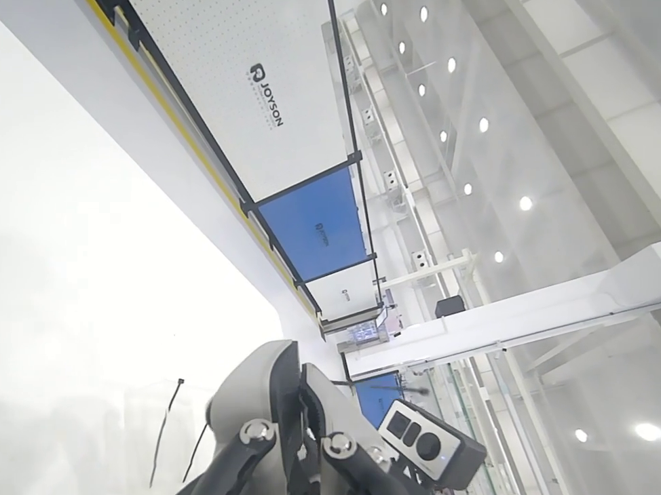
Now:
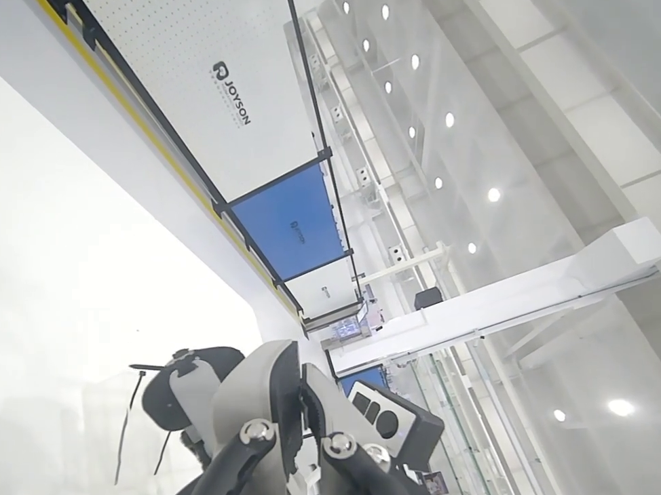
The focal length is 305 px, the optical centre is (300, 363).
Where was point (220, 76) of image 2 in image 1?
[256, 78]
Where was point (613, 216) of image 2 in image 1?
[654, 231]
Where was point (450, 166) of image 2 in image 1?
[481, 172]
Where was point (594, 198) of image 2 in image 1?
[633, 212]
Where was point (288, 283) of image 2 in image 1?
[308, 284]
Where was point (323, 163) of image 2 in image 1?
[352, 166]
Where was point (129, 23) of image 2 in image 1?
[171, 23]
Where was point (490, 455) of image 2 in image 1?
[504, 471]
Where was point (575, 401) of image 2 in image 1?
[599, 421]
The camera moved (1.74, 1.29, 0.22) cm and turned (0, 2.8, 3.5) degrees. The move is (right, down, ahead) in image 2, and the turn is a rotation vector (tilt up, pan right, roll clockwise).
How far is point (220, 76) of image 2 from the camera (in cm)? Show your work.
Same point in image 1: (256, 78)
Lens distortion: small
Without the rotation = (256, 78) rotated by (0, -2.8, -3.5) degrees = (223, 79)
Shift in x = 223 − 220 = 3 px, too small to triangulate
Estimated depth ≈ 161.0 cm
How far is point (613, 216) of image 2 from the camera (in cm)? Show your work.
Same point in image 1: (654, 231)
Lens distortion: too large to triangulate
Estimated depth ≈ 269.0 cm
